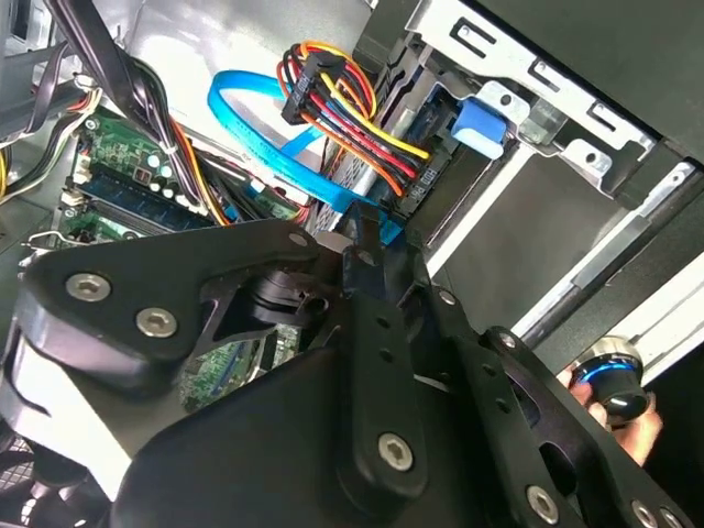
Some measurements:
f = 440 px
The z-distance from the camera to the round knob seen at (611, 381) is 0.374 metres.
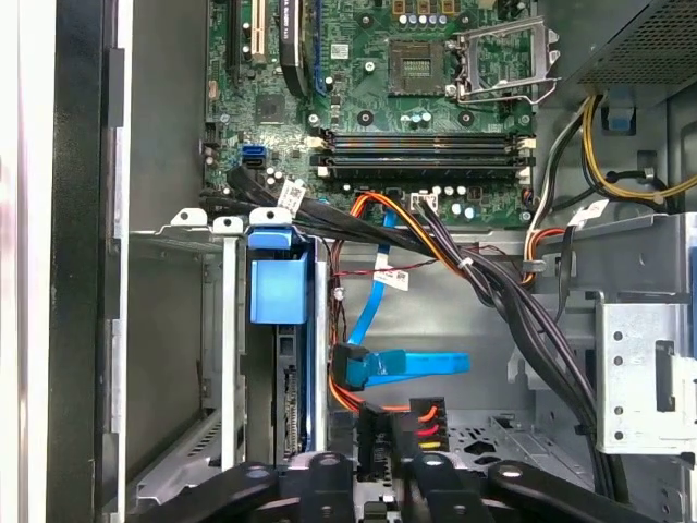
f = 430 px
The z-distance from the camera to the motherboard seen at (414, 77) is 0.321 metres.
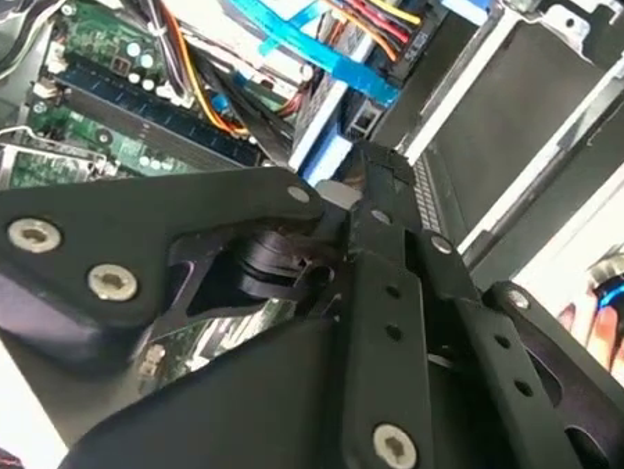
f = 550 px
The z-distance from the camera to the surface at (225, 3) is 0.338 metres.
